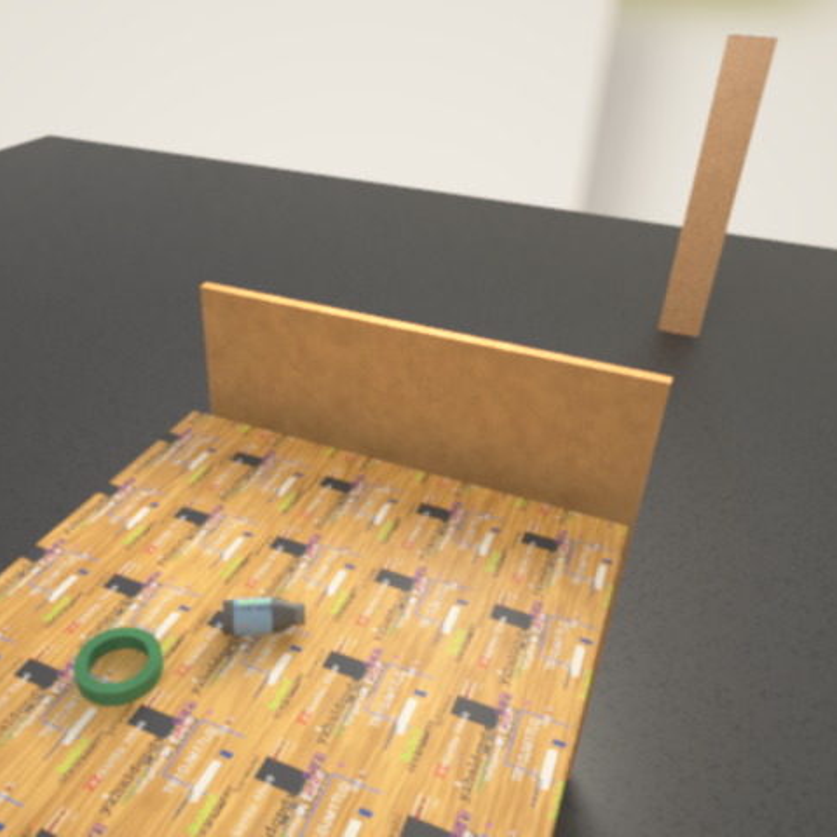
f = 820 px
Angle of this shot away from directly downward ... 58 deg
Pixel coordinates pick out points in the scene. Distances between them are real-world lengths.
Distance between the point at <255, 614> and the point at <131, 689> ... 178 mm
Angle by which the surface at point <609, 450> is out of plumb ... 0 deg
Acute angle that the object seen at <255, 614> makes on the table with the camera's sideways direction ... 8 deg
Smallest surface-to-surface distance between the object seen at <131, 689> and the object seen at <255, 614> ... 80 mm
